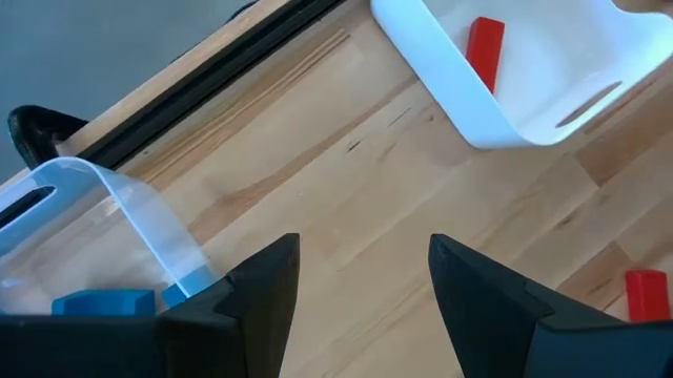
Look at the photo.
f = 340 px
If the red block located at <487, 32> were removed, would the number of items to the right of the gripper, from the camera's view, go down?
yes
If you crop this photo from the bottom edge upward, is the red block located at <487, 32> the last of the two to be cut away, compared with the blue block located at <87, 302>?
yes
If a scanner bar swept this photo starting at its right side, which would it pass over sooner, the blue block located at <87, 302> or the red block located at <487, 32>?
the red block
